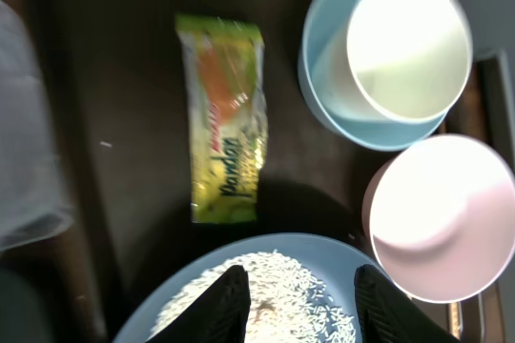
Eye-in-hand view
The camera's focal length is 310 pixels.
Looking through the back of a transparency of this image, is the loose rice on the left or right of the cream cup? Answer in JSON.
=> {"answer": "right"}
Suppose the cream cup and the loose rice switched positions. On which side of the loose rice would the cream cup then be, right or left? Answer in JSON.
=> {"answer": "left"}
